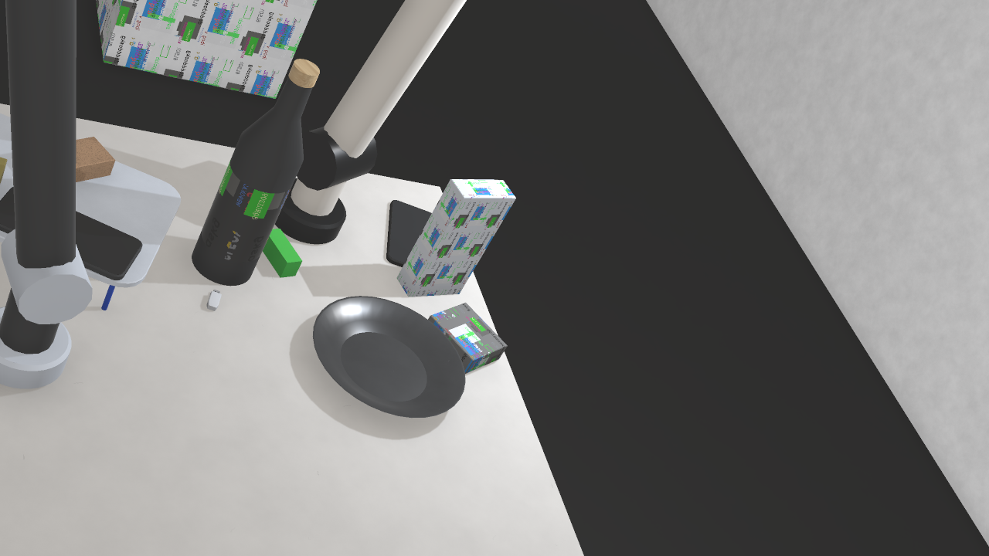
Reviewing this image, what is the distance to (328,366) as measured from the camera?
4.714 ft

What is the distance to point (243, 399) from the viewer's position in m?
1.367

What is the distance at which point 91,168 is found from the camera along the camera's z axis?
1.414 meters

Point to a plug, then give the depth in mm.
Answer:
(214,300), 1451 mm

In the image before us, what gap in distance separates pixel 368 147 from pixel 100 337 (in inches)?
16.95

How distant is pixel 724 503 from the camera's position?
3055mm

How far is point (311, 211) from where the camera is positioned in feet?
5.276

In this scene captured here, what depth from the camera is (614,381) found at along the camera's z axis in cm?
322.6

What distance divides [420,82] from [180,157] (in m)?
2.356

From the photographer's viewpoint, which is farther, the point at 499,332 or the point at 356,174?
the point at 499,332

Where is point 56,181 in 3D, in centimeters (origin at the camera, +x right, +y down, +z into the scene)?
(-38.8, -8.6, 109.1)

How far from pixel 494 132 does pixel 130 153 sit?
7.825 ft

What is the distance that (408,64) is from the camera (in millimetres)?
1461

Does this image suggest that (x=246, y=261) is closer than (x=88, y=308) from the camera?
No

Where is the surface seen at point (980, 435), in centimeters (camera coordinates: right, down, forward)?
(138.7, 44.9, 352.2)

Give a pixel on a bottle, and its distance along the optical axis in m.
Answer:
[256, 185], 1.399 m

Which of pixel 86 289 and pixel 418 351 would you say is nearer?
pixel 86 289

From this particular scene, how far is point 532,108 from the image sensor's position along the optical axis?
13.615 ft

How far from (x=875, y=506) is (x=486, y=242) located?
2111mm
